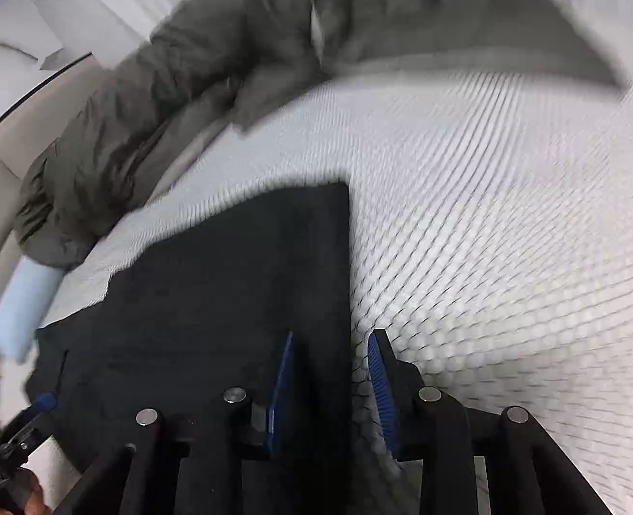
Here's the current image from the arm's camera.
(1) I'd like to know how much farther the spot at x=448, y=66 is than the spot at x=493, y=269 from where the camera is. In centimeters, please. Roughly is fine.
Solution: 16
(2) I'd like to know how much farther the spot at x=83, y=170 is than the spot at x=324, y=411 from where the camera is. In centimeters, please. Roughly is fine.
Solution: 38
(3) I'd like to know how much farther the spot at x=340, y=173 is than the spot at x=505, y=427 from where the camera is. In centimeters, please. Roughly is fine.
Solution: 21
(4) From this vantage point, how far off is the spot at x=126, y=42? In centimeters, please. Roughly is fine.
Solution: 111
